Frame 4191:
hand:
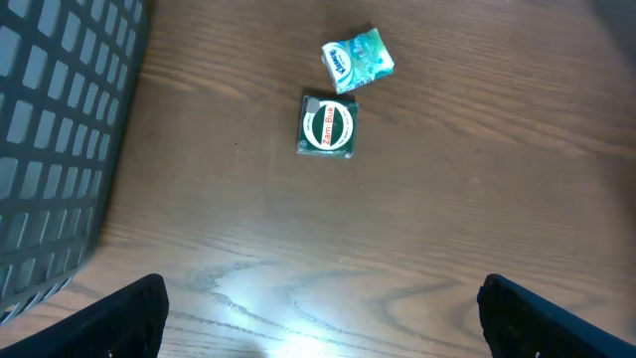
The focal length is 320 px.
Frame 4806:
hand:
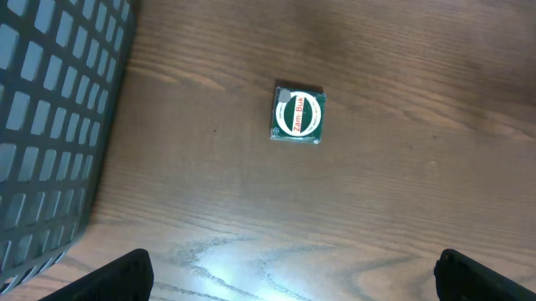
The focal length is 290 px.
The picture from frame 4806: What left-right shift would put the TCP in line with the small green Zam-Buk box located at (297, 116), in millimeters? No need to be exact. Right: 7mm
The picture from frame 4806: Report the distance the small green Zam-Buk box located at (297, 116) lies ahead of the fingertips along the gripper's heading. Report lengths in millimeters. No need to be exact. 281mm
